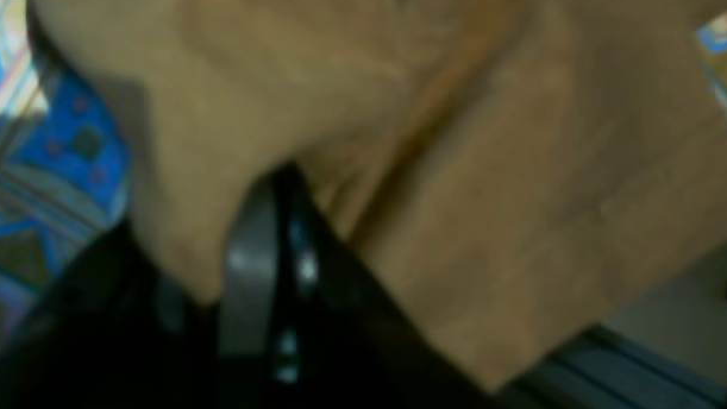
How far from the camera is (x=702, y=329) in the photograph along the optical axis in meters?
1.61

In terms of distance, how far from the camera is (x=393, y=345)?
0.260ft

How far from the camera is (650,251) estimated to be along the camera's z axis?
231 millimetres

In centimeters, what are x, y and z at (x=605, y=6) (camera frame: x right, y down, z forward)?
(6.9, -5.9, 21.4)

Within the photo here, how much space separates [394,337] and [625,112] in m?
0.17

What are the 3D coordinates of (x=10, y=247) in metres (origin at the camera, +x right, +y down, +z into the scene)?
(-0.095, 0.011, 0.159)

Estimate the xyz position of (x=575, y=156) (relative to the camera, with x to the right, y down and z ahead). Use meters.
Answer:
(0.064, -0.015, 0.220)

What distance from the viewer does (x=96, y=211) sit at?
0.549ft

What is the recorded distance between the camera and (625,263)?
23.0cm

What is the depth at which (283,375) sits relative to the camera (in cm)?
10.0

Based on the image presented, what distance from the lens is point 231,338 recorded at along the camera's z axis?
95mm

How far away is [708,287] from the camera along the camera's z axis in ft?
5.18

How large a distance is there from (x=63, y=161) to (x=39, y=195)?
1.1 centimetres

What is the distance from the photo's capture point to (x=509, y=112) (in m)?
0.20
